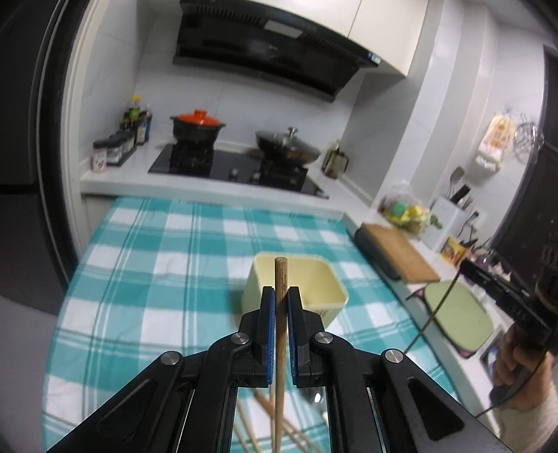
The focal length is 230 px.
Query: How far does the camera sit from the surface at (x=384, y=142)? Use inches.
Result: Approx. 40 in
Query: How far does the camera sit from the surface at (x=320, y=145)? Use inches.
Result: Approx. 53 in
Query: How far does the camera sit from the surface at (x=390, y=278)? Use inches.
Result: Approx. 25 in
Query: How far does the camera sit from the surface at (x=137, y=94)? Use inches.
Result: Approx. 34 in
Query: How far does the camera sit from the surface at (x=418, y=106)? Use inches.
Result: Approx. 32 in
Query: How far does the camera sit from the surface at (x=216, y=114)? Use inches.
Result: Approx. 43 in
